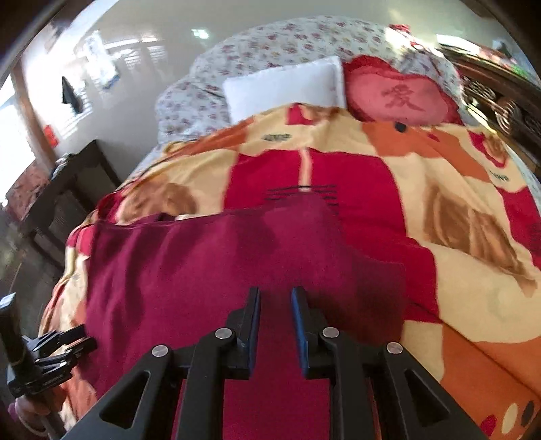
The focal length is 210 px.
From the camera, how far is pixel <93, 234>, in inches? The camera is 8.8 inches from pixel <93, 234>.
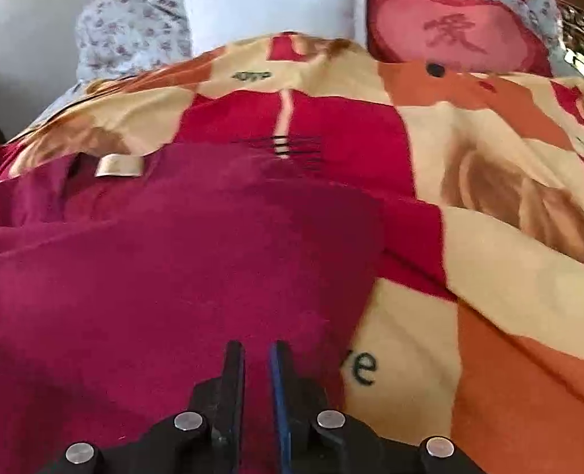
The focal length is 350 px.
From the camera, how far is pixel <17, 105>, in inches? The camera is 49.6 inches from pixel <17, 105>.
